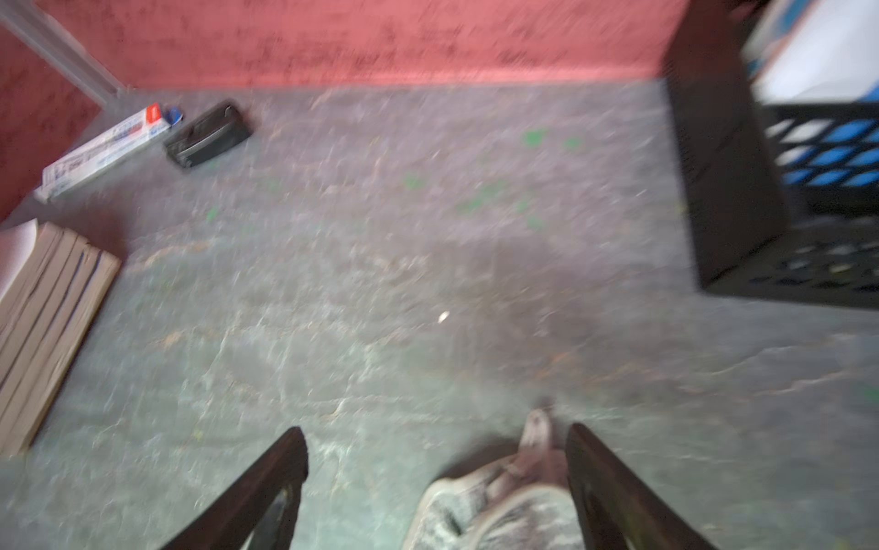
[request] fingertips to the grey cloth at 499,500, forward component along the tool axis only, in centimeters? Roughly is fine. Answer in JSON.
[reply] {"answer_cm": 4}
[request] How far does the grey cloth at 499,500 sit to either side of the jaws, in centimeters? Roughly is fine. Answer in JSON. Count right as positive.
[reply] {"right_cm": 4}
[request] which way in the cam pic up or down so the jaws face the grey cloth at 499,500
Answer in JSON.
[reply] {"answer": "down"}
